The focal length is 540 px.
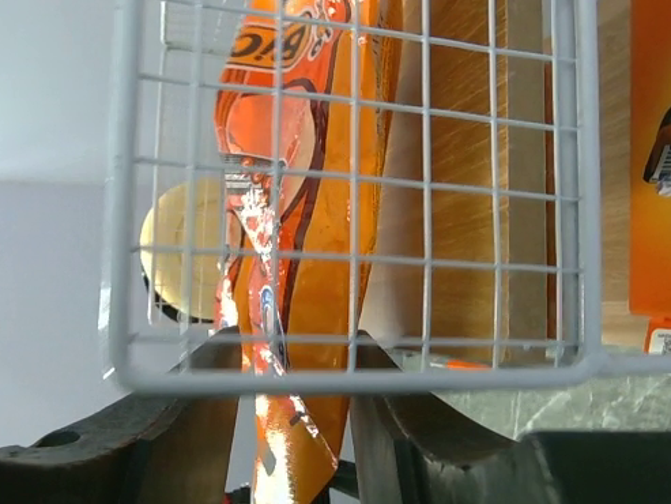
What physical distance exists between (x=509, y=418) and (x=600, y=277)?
0.725m

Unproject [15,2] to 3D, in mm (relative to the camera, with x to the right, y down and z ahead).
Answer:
(-335, -261, 549)

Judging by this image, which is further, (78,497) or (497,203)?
(497,203)

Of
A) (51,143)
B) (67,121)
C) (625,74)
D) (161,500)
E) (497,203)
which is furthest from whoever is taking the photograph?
(51,143)

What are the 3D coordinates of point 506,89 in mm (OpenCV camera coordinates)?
(33, -31, 105)

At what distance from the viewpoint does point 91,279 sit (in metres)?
0.985

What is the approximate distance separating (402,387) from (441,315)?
3.1 cm

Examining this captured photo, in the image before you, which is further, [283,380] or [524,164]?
[524,164]

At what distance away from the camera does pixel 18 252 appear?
3.190ft

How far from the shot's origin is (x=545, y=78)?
0.107 metres

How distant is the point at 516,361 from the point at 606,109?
0.246 m

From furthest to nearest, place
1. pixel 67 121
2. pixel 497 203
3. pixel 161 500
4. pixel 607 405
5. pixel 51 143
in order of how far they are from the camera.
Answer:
pixel 51 143 > pixel 67 121 > pixel 607 405 > pixel 497 203 > pixel 161 500

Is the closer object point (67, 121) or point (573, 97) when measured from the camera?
point (573, 97)

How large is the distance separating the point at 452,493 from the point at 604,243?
10.92 inches

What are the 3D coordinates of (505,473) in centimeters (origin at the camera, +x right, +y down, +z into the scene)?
(1.2, 1.5, 3.7)

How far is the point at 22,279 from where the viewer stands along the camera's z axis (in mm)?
965

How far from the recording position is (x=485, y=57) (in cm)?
11.2

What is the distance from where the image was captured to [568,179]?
0.334 ft

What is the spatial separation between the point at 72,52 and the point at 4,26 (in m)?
0.076

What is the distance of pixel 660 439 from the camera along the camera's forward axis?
3.4 centimetres

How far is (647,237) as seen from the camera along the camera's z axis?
0.776 ft

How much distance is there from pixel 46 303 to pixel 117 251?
1029 mm

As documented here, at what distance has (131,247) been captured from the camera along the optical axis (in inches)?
3.00
